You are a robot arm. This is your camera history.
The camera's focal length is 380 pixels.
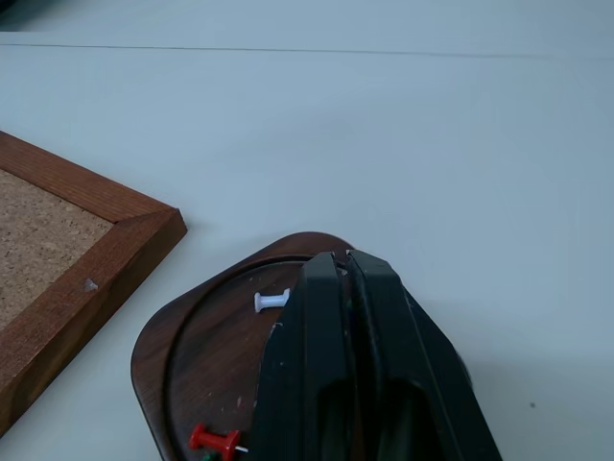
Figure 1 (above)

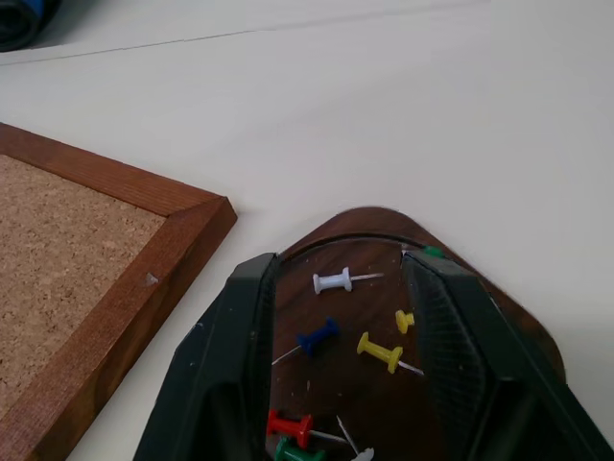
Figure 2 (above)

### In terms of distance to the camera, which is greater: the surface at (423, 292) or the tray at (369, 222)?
the tray at (369, 222)

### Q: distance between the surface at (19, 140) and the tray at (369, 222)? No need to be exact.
21cm

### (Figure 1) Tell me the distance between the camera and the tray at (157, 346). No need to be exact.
13cm

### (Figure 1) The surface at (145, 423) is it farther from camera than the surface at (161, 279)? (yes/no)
no

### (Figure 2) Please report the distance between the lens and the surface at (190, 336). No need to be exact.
7cm

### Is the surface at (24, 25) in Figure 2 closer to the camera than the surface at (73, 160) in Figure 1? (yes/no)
no

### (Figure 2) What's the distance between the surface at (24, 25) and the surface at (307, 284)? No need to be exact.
34cm

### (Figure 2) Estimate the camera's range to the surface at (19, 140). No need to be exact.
22cm

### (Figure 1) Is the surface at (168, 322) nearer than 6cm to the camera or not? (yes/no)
no

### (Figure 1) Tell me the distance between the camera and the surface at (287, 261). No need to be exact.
15cm

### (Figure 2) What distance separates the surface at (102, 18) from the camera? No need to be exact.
33cm

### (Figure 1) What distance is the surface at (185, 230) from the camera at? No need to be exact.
17cm

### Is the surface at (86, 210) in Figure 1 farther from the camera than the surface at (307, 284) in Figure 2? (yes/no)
yes

